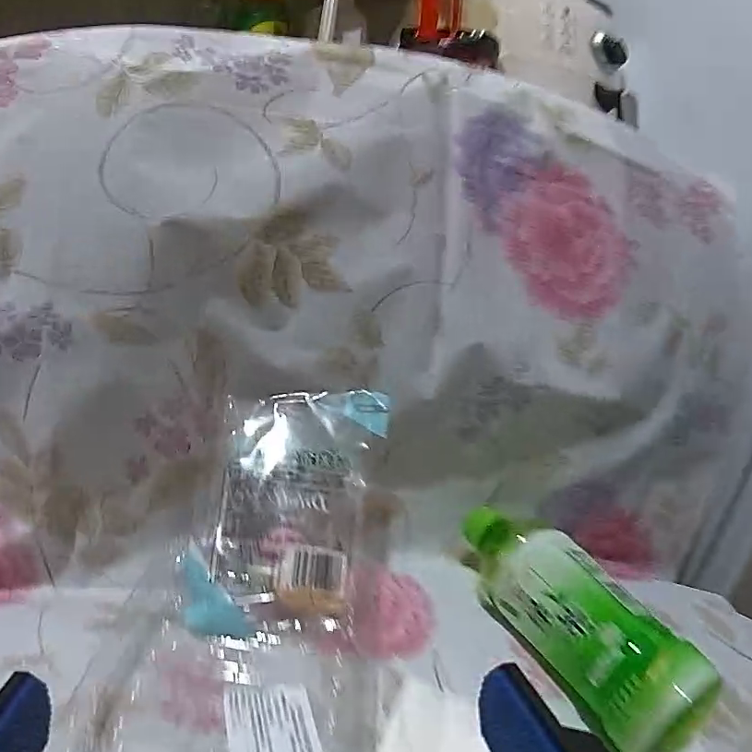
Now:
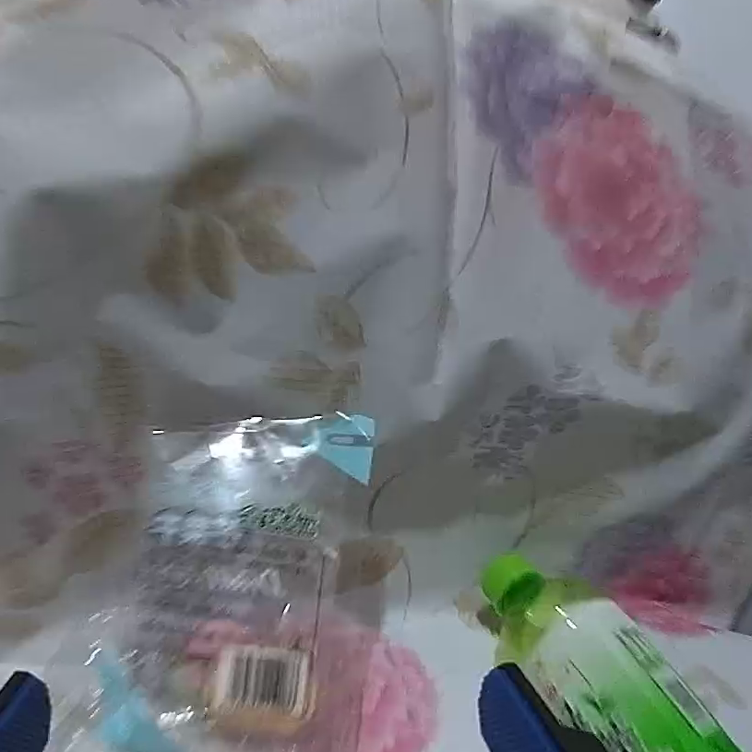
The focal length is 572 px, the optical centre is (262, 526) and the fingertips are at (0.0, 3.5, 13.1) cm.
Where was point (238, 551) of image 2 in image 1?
[296, 481]
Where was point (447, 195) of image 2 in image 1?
[441, 241]
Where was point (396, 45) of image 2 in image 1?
[410, 131]
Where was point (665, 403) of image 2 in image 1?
[600, 393]
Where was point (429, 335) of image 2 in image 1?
[426, 338]
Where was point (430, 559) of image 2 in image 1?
[424, 510]
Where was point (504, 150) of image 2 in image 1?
[481, 209]
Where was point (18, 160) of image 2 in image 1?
[155, 194]
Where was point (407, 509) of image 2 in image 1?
[407, 471]
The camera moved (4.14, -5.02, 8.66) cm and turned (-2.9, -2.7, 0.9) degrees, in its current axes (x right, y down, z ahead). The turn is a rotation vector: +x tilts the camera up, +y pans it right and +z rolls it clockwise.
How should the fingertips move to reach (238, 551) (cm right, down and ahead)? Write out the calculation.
Match in image 1: (296, 481)
Lens distortion: small
Corrected for the turn = (296, 481) rotated by (2.9, 2.7, -0.9) degrees = (322, 451)
Shift in y = 451 - 551 = -100 px
Pixels from centre = 451 - 526 = -75 px
Depth = (focal length * move down - pixels from centre * move ahead) / shift = (572 * (-5.02) - (-75) * 8.66) / (-100) = (-2871.44 - (-649.5)) / (-100) = -2221.94 / (-100) = 22.2 cm
Right of the camera = (x - centre x) * depth / focal length = (238 - 262) * 22.2 / 572 = -0.9 cm
Down from the camera = (y - centre y) * depth / focal length = (551 - 526) * 22.2 / 572 = 1.0 cm
From the fingertips = (right, down, depth) - fingertips = (-0.9, 1.0, 22.2) - (0.0, 3.5, 13.1) = (-0.9, -2.5, 9.1) cm
Would the fingertips close on that exact spot? no
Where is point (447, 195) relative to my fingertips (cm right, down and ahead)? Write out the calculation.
Match in image 1: (441, 241)
Lens distortion: too large to triangulate
Estimated depth ≈ 19.5 cm
Right of the camera ≈ 7.5 cm
Down from the camera ≈ -13.5 cm
From the fingertips = (right, down, depth) - fingertips = (7.5, -13.5, 19.5) - (0.0, 3.5, 13.1) = (7.5, -17.0, 6.4) cm
Would the fingertips close on that exact spot? no
